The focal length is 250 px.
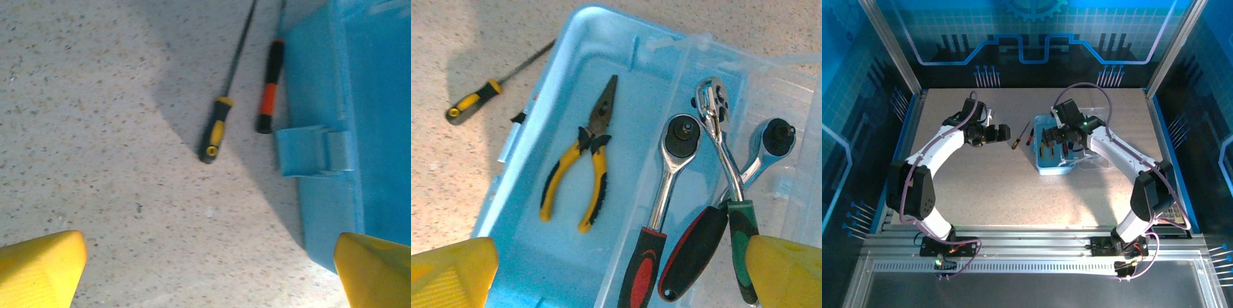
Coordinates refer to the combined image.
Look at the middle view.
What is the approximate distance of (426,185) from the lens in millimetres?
247

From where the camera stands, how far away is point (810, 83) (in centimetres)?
28.3

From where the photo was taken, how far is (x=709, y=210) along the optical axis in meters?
0.170

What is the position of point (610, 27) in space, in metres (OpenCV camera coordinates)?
(-0.006, -0.114, 0.220)

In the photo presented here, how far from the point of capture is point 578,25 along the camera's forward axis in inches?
8.27

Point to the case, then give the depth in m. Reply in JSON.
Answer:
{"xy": [571, 39], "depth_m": 0.211}

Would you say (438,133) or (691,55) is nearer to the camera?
(691,55)

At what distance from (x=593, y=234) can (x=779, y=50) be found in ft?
0.960

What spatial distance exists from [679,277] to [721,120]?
107mm

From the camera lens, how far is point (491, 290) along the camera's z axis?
0.751 ft

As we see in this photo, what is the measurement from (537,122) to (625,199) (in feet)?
0.365

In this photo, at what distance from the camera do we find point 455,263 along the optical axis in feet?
0.235

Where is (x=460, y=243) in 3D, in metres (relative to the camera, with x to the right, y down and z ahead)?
(-0.053, 0.029, 0.084)

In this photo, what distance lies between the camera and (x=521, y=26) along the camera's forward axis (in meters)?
0.278

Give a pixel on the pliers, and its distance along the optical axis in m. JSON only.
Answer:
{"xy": [599, 168], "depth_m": 0.243}

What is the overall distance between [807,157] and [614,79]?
224 mm

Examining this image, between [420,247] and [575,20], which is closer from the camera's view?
[575,20]

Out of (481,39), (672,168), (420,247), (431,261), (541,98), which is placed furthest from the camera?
(481,39)

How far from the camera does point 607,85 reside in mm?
263
